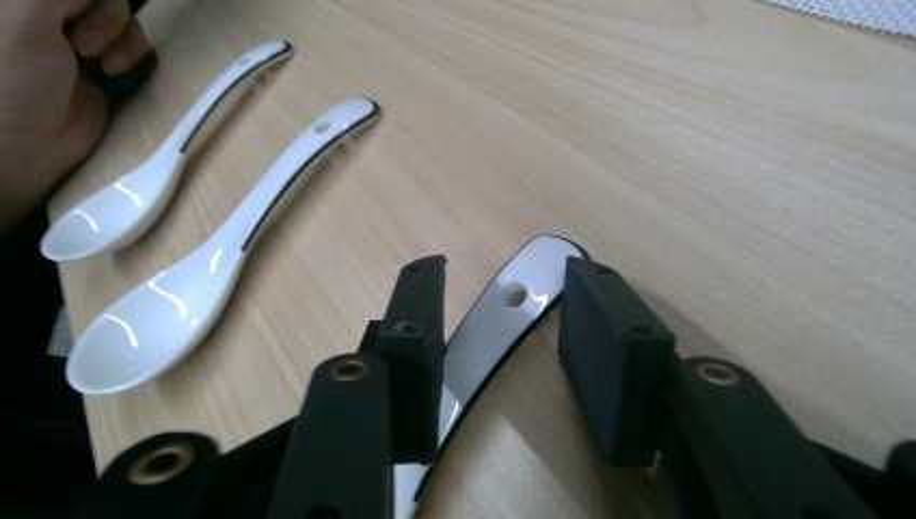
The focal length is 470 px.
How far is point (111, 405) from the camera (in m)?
0.175
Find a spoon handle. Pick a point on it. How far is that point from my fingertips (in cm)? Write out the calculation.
Where the fingertips would meet: at (494, 286), depth ≈ 11.2 cm
Spoon handle: at (357, 111), depth ≈ 16.7 cm
Ahead = object depth - fingertip depth = 16.7 - 11.2 = 5.5 cm
Right of the fingertips ≈ -4.4 cm
Down from the fingertips ≈ -5.9 cm
Straight-line distance = sqrt(ahead^2 + right^2 + down^2) = sqrt(5.5^2 + (-4.4)^2 + (-5.9)^2) = 9.2 cm
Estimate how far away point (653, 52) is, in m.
0.130
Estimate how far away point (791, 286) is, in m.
0.095
